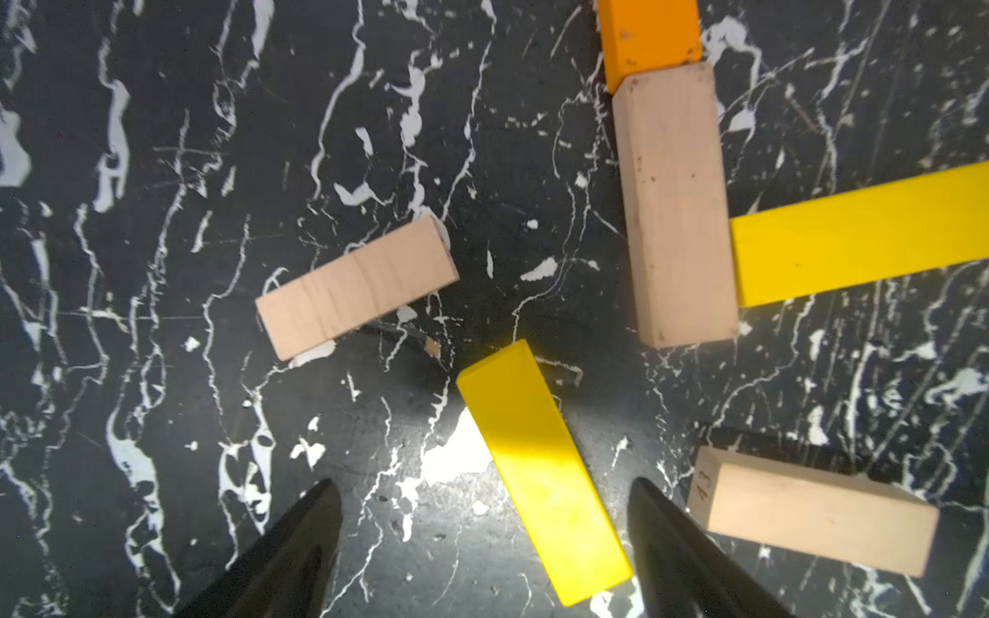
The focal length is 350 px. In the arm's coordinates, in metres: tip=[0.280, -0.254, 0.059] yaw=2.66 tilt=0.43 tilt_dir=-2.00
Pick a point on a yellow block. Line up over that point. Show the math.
Yellow block: pixel (502, 384)
Spot straight below the gripper: (487, 449)
Error right in the picture ~ 0.005 m
Error up in the picture ~ 0.022 m
Picture right, in the arm's axes = (cos(yaw), sin(yaw)) = (cos(2.66), sin(2.66)) = (-0.886, 0.463)
Picture up, in the arm's axes = (-sin(yaw), cos(yaw)) = (-0.463, -0.886)
Move = error right * picture right + error up * picture up = 0.005 * (-0.886, 0.463) + 0.022 * (-0.463, -0.886) = (-0.015, -0.017) m
New position = tip + move = (0.280, -0.254) + (-0.015, -0.017) = (0.265, -0.271) m
Distance to move = sqrt((-0.015)**2 + (-0.017)**2) = 0.023 m
Already lined up (within 0.02 m)? 0.023 >= 0.02, so no
